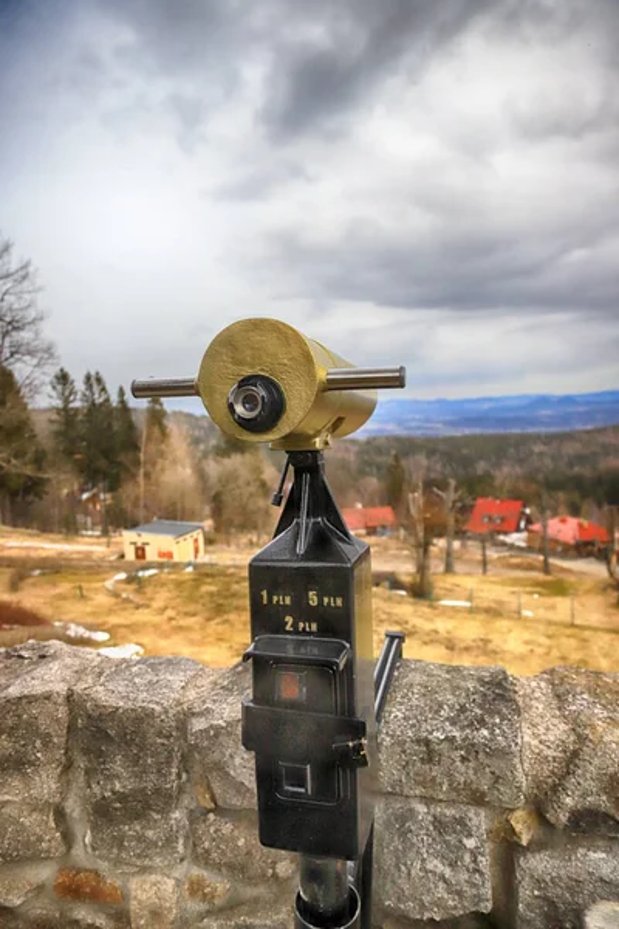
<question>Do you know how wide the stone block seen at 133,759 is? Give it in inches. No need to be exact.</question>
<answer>About 8 inches.</answer>
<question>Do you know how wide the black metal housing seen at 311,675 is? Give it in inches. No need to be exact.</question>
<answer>About 7 inches.</answer>
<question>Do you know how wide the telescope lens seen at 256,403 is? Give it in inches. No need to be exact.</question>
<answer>About 3 inches.</answer>
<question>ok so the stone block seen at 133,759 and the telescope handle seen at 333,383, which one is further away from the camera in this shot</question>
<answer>My answer is the stone block.</answer>
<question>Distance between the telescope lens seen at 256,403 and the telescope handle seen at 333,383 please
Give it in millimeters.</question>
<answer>It comes to 103 millimeters.</answer>
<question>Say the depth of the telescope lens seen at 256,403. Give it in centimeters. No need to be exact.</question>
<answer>Roughly 93 centimeters from the viewpoint.</answer>
